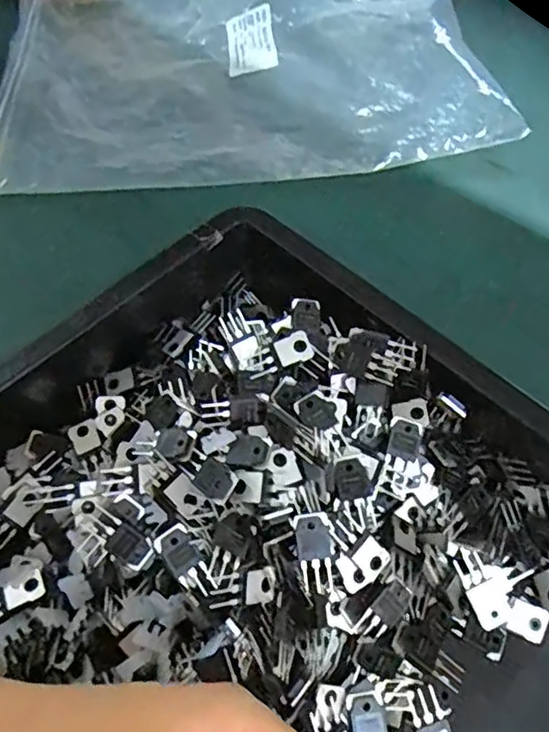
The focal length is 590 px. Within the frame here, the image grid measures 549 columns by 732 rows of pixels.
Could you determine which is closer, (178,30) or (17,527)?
(17,527)

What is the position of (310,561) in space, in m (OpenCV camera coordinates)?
(0.016, 0.087, 0.263)

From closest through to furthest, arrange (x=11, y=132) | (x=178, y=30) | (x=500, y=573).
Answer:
(x=500, y=573), (x=11, y=132), (x=178, y=30)

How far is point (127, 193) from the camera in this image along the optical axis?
0.463m

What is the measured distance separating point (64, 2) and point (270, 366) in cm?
55.2

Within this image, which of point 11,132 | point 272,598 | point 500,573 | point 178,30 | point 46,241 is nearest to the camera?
point 272,598

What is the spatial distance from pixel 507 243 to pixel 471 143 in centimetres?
9.2

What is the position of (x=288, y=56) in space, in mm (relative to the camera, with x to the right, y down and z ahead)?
(13, -282, 538)

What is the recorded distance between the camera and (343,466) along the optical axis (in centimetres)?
27.6

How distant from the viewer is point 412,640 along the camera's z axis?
0.860 feet

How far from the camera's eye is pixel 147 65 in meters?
0.572

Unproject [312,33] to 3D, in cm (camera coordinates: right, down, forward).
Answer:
(3.5, -30.3, 53.7)

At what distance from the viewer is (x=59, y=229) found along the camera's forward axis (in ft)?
1.501

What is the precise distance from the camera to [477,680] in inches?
10.83

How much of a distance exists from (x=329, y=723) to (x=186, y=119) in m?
0.464

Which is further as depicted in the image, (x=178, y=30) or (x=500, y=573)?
(x=178, y=30)

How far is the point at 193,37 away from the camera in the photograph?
0.597 metres

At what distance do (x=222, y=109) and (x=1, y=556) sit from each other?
402 millimetres

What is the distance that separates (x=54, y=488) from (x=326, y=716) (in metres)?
0.170

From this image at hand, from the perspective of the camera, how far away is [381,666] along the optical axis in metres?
0.264

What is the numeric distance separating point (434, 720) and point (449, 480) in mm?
106

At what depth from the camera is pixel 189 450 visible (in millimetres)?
285
